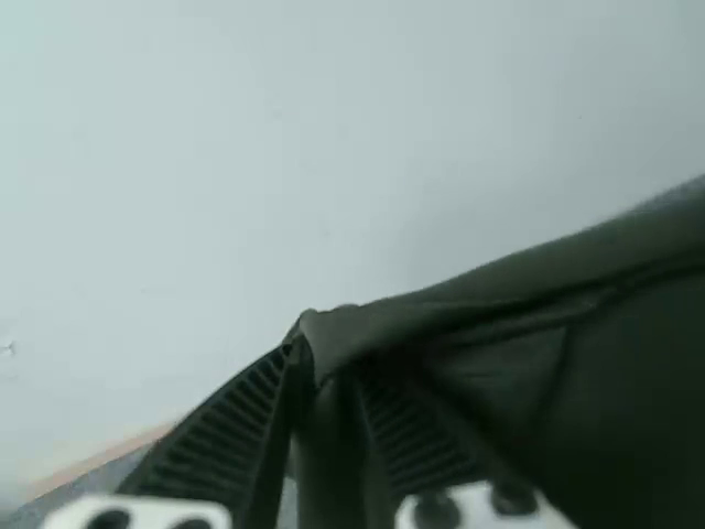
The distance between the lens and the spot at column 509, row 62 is 17.5 inches.
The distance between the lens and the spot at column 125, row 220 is 16.5 inches.
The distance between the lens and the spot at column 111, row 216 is 16.2 inches.
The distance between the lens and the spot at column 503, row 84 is 17.9 inches.
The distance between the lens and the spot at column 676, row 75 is 19.8 inches.
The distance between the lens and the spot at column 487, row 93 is 17.9 inches.
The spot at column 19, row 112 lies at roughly 14.2 inches from the camera.
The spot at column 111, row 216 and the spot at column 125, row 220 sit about 0.4 inches from each other.
